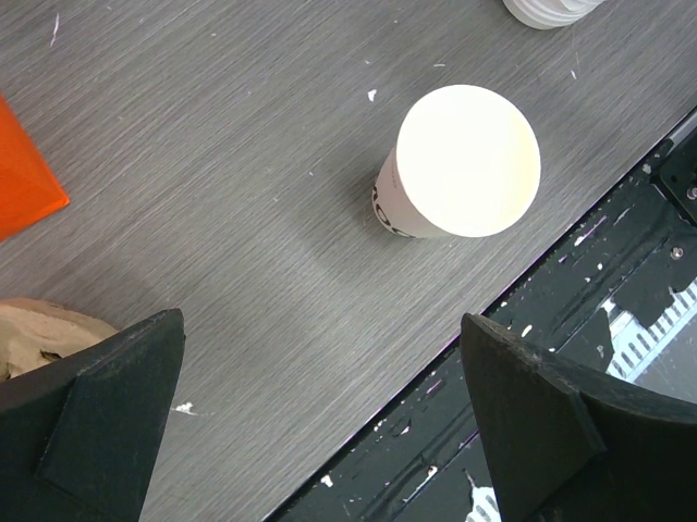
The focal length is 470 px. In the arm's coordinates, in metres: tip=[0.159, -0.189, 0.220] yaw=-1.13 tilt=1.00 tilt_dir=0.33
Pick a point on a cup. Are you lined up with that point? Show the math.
Cup: pixel (459, 178)
Where the gripper would land if lowered vertically: (279, 321)
Gap right in the image ~ 0.093 m
Gap up in the image ~ 0.079 m
Image right, in the arm's axes = (cos(yaw), sin(yaw)) = (cos(-1.13), sin(-1.13)) = (0.427, -0.904)
Image up, in the arm's axes = (-sin(yaw), cos(yaw)) = (0.904, 0.427)
Move = gap right * image right + gap up * image up = 0.093 * (0.427, -0.904) + 0.079 * (0.904, 0.427) = (0.111, -0.050) m
Goal = tip + move = (0.159, -0.189) + (0.111, -0.050) = (0.270, -0.239) m
Distance to move = sqrt(0.111**2 + (-0.050)**2) = 0.122 m
Lined up (within 0.02 m)? 0.122 >= 0.02, so no
